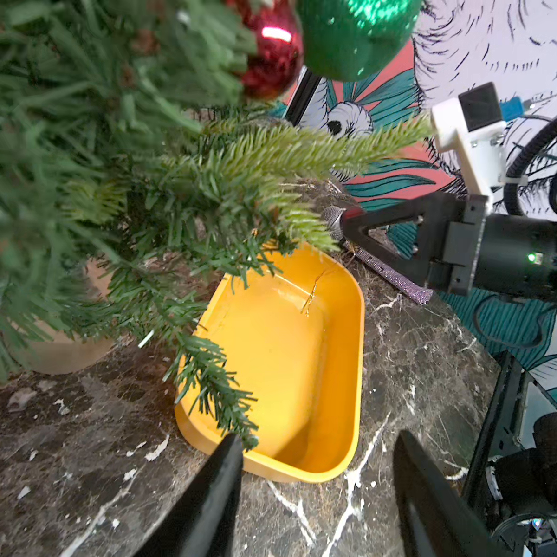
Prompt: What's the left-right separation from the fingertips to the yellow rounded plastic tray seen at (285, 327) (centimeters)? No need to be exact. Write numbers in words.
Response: four centimetres left

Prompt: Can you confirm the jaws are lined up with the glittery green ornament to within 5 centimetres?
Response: no

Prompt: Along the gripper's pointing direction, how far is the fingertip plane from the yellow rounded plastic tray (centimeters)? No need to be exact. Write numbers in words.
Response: twenty-five centimetres

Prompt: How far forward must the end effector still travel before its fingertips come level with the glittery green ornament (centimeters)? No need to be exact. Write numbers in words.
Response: seven centimetres

